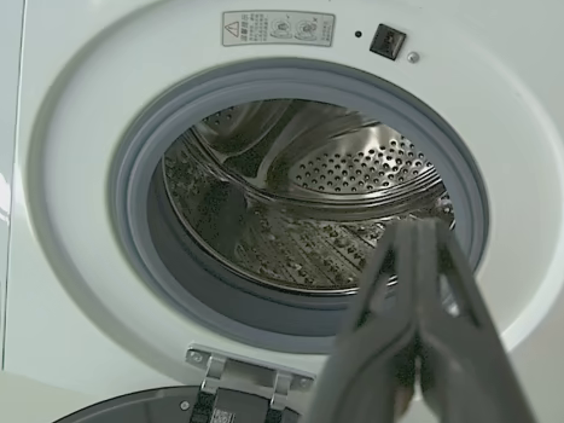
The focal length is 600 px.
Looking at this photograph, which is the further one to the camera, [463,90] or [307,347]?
[307,347]

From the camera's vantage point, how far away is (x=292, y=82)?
0.47 metres

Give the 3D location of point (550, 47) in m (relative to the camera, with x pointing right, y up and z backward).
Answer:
(0.190, 0.119, -0.401)

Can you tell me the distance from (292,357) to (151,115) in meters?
0.31

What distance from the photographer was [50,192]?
1.875ft

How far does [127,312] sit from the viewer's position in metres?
0.67

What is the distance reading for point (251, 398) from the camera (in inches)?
26.46

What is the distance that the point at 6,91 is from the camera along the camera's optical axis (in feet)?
1.65

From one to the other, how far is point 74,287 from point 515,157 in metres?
0.44

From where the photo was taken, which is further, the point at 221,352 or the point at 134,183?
the point at 221,352

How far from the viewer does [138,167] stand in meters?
0.54

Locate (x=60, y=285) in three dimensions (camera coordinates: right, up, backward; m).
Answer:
(-0.207, -0.071, -0.625)

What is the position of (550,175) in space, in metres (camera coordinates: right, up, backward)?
(0.228, 0.031, -0.483)

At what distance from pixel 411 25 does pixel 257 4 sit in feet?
0.36

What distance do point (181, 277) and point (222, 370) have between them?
0.12m

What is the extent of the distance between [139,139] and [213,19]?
12.5 centimetres

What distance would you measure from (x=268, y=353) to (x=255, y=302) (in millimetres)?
58

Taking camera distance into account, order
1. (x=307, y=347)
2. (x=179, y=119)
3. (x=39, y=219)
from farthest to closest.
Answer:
1. (x=307, y=347)
2. (x=39, y=219)
3. (x=179, y=119)

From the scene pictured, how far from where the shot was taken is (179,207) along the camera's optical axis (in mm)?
622

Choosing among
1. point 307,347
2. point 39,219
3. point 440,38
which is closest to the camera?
point 440,38

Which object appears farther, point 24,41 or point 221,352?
point 221,352

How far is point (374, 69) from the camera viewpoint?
18.04 inches

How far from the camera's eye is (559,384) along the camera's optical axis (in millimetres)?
623
